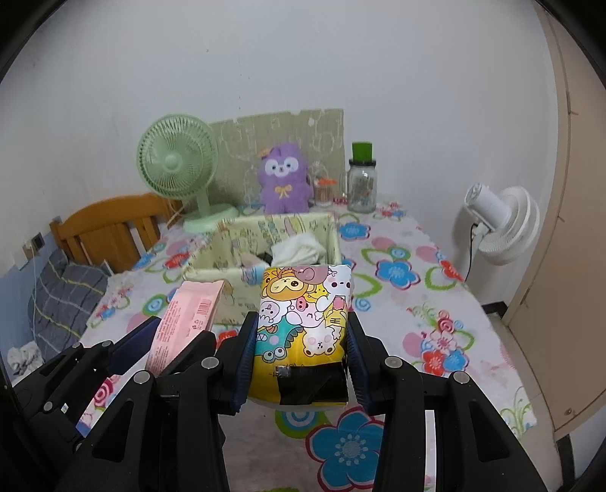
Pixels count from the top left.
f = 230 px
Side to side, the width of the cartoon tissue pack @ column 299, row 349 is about four centimetres.
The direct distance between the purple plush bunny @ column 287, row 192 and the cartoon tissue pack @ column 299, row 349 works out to fifty-four centimetres.
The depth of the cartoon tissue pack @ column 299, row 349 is ten centimetres.
